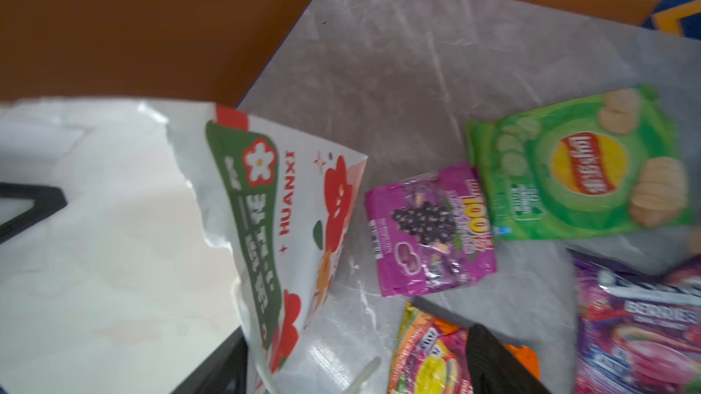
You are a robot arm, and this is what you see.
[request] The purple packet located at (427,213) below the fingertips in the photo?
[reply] no
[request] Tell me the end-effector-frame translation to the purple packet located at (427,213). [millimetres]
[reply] 87 millimetres right, 85 millimetres down and 217 millimetres forward
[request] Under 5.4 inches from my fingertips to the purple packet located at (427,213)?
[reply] no
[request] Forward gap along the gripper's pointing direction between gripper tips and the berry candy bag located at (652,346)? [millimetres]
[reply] 101 millimetres
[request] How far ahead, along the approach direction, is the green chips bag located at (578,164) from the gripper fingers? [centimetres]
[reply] 25.3 centimetres
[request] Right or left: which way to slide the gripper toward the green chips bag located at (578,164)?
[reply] right
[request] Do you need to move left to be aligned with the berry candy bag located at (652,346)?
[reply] no
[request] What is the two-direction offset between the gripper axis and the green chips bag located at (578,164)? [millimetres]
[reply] 289 millimetres right and 37 millimetres down
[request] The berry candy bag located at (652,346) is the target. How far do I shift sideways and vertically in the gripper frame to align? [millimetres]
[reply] 295 millimetres right and 161 millimetres down
